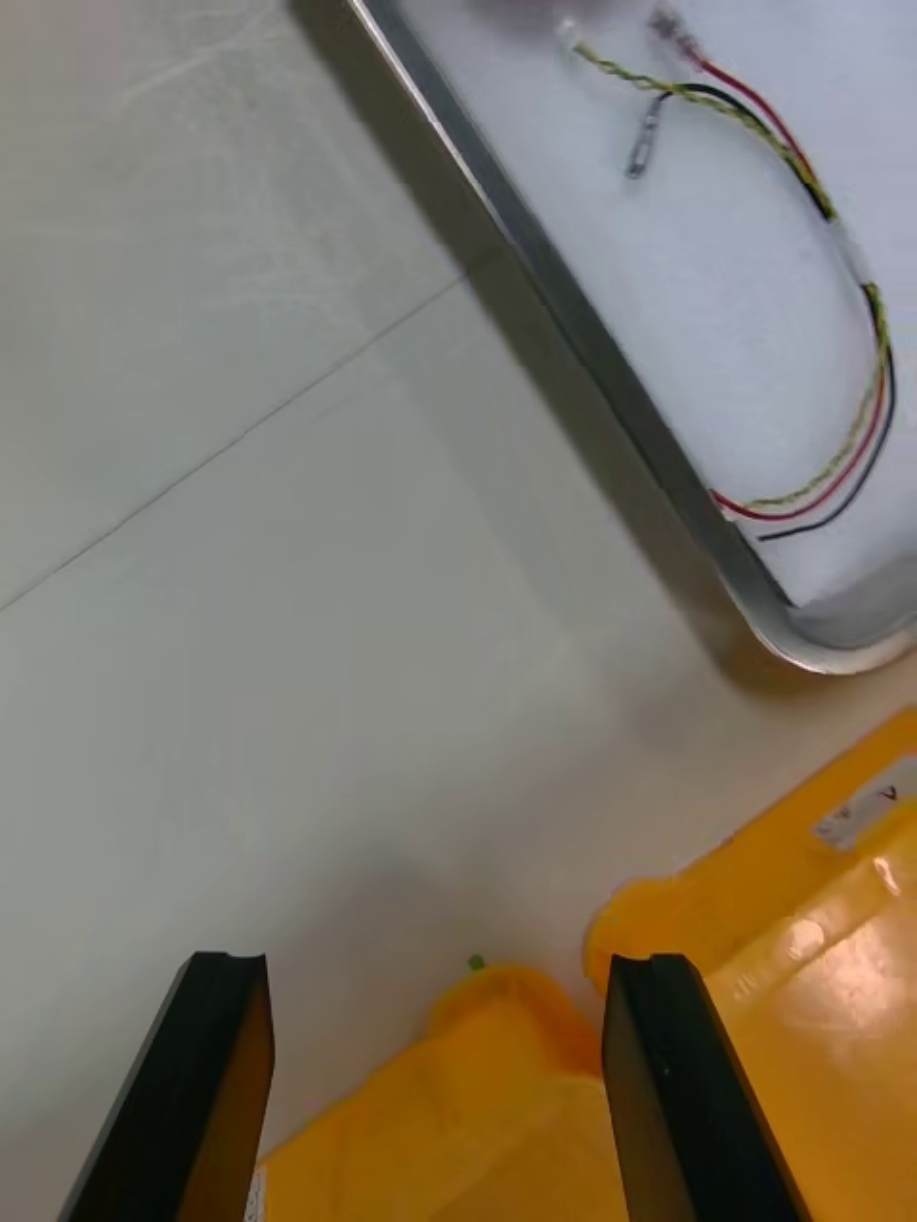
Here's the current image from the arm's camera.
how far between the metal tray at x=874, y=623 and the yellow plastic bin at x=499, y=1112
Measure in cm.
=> approx 20.0 centimetres
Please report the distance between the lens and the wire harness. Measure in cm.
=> Approximately 25.9 centimetres.
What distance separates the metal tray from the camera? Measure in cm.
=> The metal tray sits about 26.6 centimetres away.
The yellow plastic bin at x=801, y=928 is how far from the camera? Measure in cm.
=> 20.6 centimetres.
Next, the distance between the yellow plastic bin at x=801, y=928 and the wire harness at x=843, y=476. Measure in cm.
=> Just about 15.0 centimetres.
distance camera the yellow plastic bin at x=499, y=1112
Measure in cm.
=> Around 19.9 centimetres.
